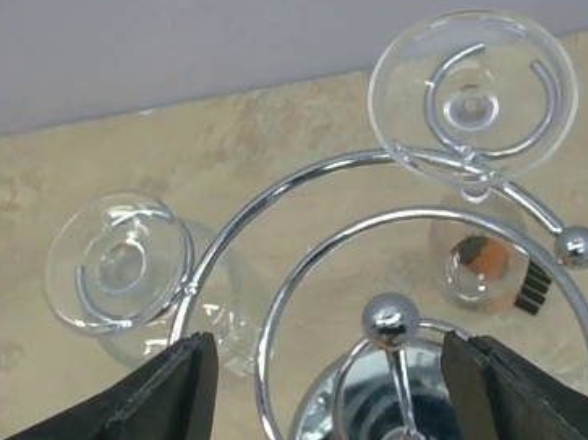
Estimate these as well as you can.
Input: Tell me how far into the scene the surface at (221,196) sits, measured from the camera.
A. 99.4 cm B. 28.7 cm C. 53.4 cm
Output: C
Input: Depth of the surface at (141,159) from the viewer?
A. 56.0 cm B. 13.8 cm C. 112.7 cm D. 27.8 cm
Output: A
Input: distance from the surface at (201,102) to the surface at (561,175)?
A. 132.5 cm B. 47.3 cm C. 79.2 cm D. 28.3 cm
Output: D
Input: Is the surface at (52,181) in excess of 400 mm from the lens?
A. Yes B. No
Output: A
